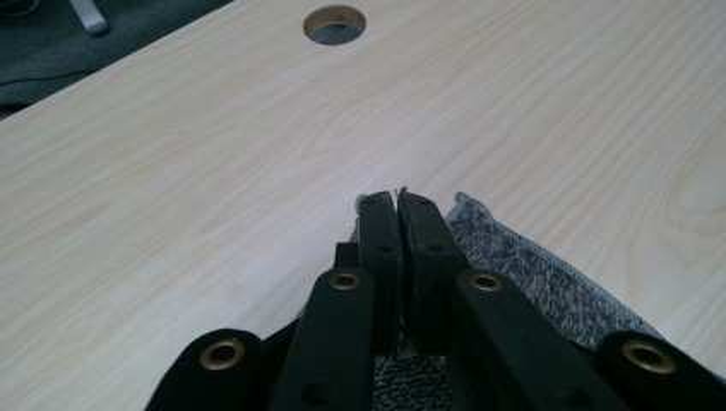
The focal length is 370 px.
**How far away from the viewer does the spot at pixel (84, 96) sit? Measure in mm. Roughly is fine.**
266 mm

**What's the range from the camera to the spot at pixel (161, 129)? Measure in mm. Roughly is fine.**
249 mm

**Tell me whether the spot at pixel (463, 24) is closer to the camera than the spot at pixel (620, 149).**
no

**Given the spot at pixel (708, 303) and the spot at pixel (36, 226), return the one closer to the camera.**
the spot at pixel (708, 303)

**how far between the spot at pixel (84, 96) and the spot at pixel (463, 24)
Measure in mm. Roughly is fine.**
287 mm

**Distance between the spot at pixel (708, 303) and the spot at pixel (36, 226) please
Measure in mm. Roughly is fine.**
366 mm

